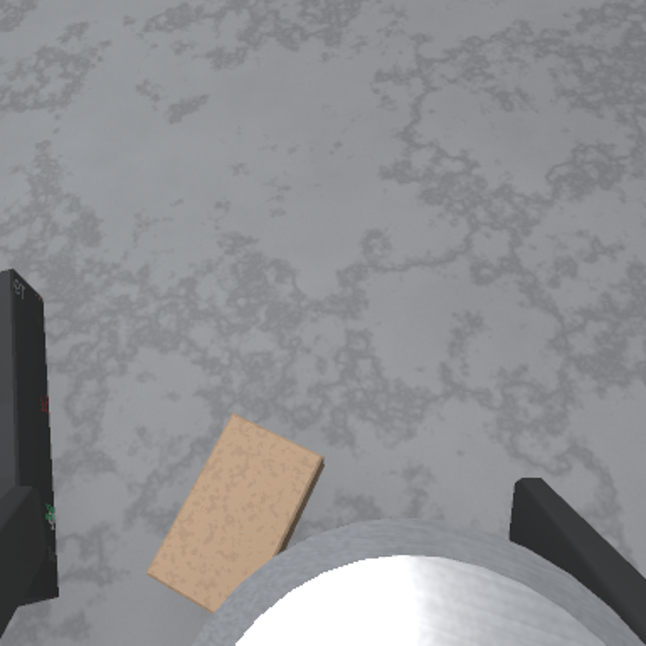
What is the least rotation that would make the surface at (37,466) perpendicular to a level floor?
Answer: 0°
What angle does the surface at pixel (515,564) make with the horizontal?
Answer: 45°
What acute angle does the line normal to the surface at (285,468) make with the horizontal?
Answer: 90°
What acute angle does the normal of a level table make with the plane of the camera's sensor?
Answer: 65°
